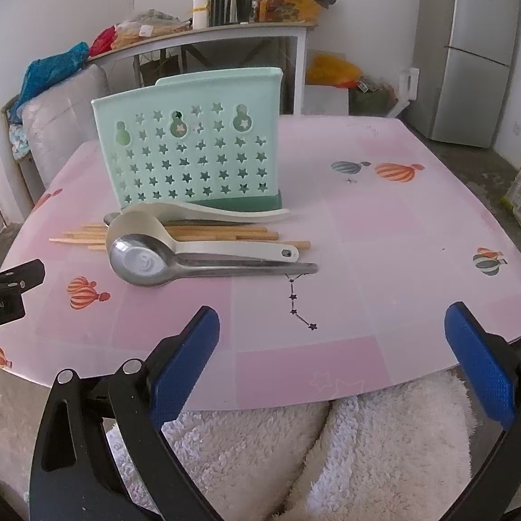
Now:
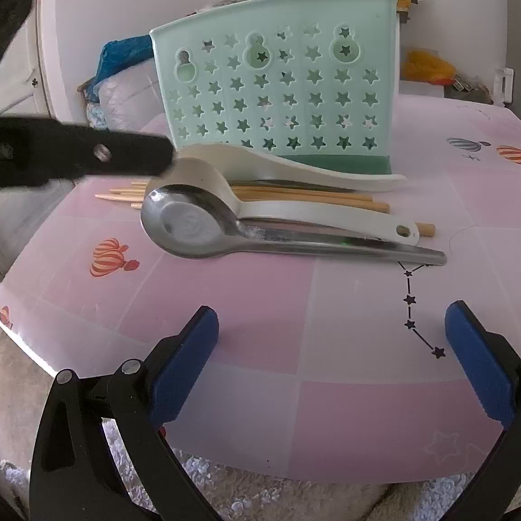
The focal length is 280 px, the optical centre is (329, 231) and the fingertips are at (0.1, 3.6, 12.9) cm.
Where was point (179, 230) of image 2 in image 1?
[137, 267]
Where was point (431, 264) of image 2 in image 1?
[307, 273]
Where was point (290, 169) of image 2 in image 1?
[207, 214]
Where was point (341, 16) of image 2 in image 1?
[239, 97]
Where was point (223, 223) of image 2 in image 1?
[165, 259]
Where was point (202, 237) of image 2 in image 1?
[153, 270]
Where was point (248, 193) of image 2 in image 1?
[178, 232]
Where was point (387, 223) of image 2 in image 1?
[275, 249]
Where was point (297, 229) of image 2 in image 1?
[217, 259]
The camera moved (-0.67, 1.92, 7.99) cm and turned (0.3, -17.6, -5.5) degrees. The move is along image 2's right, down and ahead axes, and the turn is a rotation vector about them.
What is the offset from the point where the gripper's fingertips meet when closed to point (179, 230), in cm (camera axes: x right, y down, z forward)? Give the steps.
Match in image 1: (137, 267)
Lens distortion: too large to triangulate
Depth: about 14.0 cm
Right of the camera: about -8.4 cm
Down from the camera: about 0.0 cm
Offset = (right, down, depth) - fingertips = (-8.4, 0.0, 14.0) - (0.1, 3.6, 12.9) = (-8.5, -3.6, 1.1) cm
If I closed now, would that point be between the fingertips? no
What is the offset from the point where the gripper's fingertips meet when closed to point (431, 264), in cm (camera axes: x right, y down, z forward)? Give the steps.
Match in image 1: (307, 273)
Lens distortion: too large to triangulate
Depth: about 14.1 cm
Right of the camera: about 5.4 cm
Down from the camera: about 1.8 cm
Offset = (right, down, depth) - fingertips = (5.4, 1.8, 14.1) - (0.1, 3.6, 12.9) = (5.3, -1.8, 1.2) cm
If I closed now, would that point be between the fingertips? no
